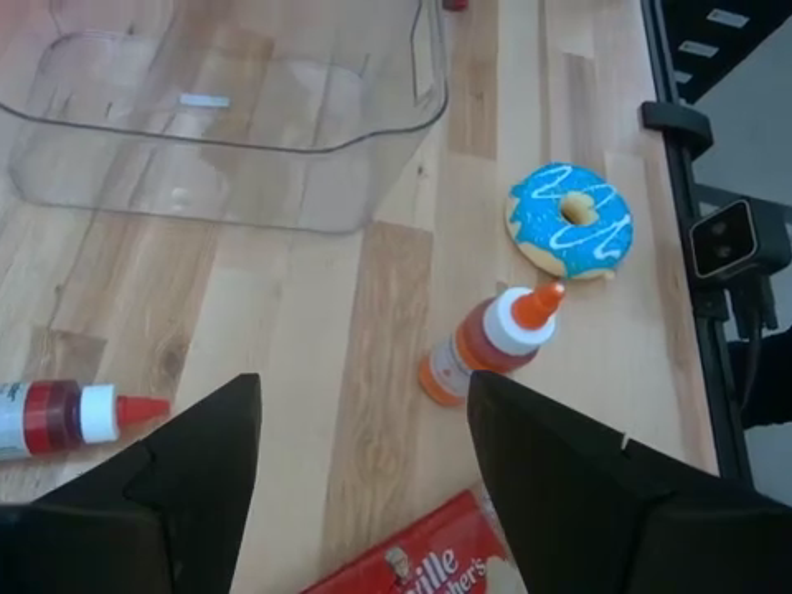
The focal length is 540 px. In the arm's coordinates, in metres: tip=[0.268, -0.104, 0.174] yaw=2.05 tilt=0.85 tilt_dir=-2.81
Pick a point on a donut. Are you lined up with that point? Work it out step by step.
Donut: pixel (571, 230)
Where the gripper would land, going straight down: (288, 511)
Error right in the image ≈ 0.173 m
Error up in the image ≈ 0.165 m
Image right, in the arm's axes = (cos(yaw), sin(yaw)) = (cos(2.05), sin(2.05)) = (-0.461, 0.887)
Image up, in the arm's axes = (-sin(yaw), cos(yaw)) = (-0.887, -0.461)
Move = error right × image right + error up × image up = 0.173 × (-0.461, 0.887) + 0.165 × (-0.887, -0.461) = (-0.226, 0.077) m
Target = tip + move = (0.268, -0.104) + (-0.226, 0.077) = (0.042, -0.027) m
Distance to move = √((-0.226)² + 0.077²) = 0.239 m
Lined up (within 0.02 m)? 0.239 ≥ 0.02, so no
